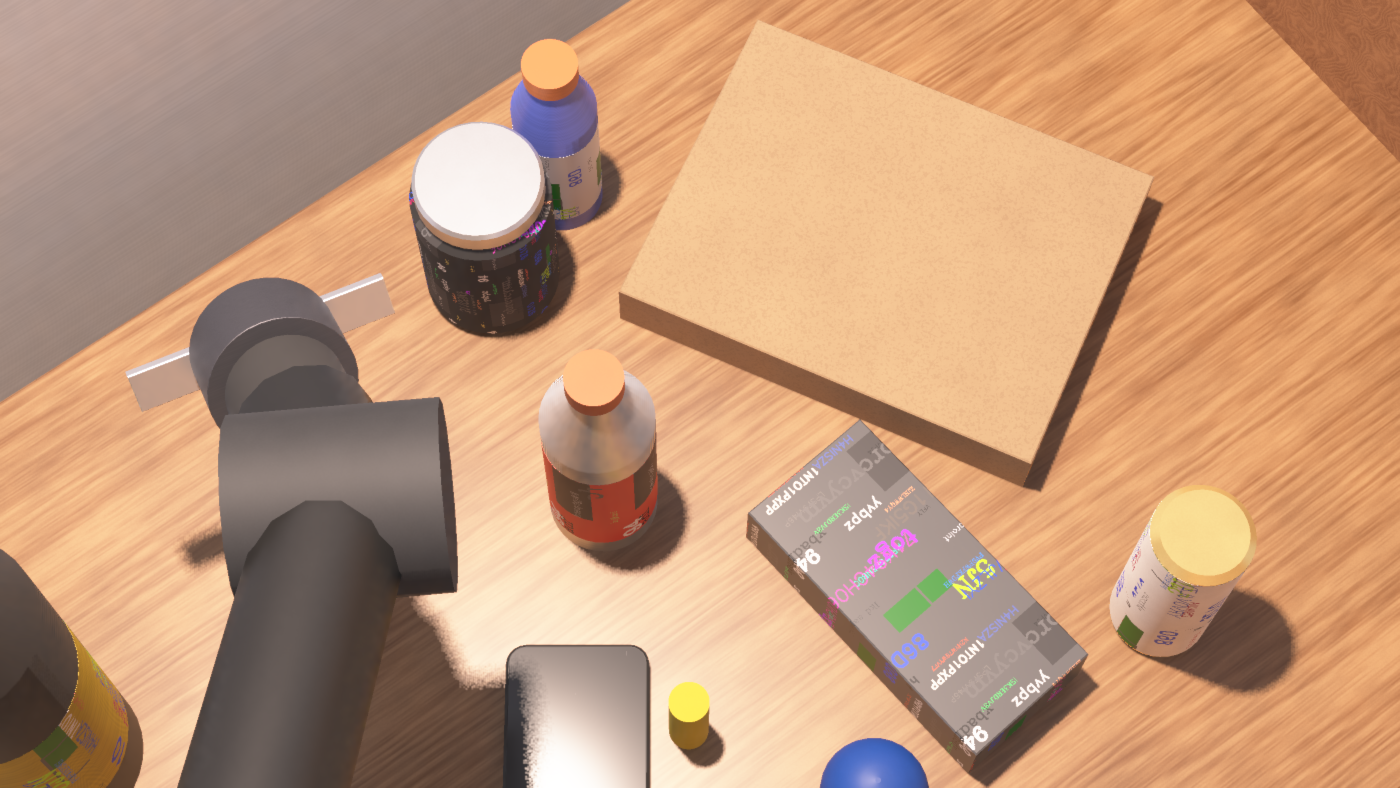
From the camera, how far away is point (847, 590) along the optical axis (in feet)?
4.32

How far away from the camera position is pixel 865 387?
1365 mm

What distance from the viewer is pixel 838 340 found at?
1.38 metres

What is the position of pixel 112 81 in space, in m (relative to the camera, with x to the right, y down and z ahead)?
(-0.331, -0.176, 1.405)

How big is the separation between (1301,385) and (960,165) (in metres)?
0.23

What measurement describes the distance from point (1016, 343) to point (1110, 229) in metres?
0.09

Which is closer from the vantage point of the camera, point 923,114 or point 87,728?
point 87,728

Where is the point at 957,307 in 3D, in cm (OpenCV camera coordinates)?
(14.3, -4.8, 138.3)

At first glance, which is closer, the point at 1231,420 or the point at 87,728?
the point at 87,728

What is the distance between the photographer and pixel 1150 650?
4.384ft

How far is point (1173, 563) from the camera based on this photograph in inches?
48.35

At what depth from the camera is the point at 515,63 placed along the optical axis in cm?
169.7

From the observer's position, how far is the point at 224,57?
1459mm

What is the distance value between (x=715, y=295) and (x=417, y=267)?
0.18m

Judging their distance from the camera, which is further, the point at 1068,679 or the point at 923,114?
the point at 923,114

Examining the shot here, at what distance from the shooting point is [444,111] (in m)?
1.69

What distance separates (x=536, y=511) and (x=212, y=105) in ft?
1.09
